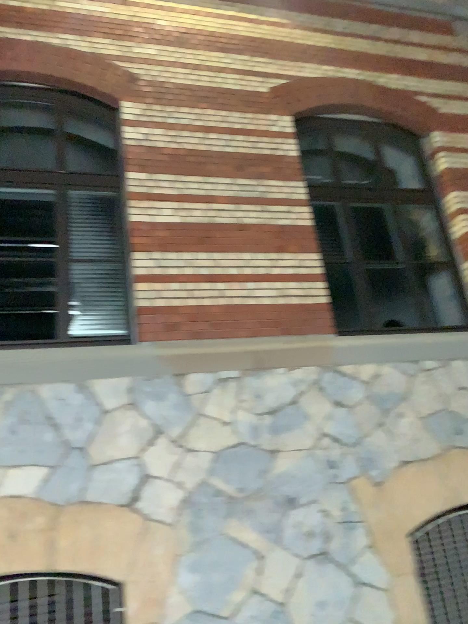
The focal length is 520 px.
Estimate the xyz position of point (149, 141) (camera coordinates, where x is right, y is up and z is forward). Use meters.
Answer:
(-0.78, 1.51, 4.80)

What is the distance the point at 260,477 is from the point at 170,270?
1788 mm

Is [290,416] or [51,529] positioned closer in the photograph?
[51,529]

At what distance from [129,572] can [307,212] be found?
3.31 metres

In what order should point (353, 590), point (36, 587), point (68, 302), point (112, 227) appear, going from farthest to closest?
point (112, 227)
point (68, 302)
point (353, 590)
point (36, 587)

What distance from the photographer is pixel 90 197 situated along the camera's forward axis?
472 centimetres

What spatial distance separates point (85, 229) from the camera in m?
4.59

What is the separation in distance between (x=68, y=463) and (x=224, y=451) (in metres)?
1.08

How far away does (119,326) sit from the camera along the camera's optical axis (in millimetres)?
4426

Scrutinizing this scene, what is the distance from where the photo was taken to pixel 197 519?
3.53m

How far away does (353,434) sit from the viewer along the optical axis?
4059 mm

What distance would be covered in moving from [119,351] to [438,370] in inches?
106

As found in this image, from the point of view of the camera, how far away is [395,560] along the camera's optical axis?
3.74 metres

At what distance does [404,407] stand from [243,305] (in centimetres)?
156

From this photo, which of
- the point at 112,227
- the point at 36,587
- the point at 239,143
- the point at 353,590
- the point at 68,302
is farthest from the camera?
the point at 239,143

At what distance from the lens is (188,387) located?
152 inches

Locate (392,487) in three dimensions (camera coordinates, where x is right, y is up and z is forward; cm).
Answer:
(121, -138, 396)

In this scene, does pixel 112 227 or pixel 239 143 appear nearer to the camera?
pixel 112 227

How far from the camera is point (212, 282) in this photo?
14.4 ft

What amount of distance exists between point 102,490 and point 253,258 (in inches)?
88.1

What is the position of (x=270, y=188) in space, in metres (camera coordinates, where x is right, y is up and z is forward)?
(0.35, 1.11, 4.90)

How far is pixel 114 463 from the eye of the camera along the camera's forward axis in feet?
11.6
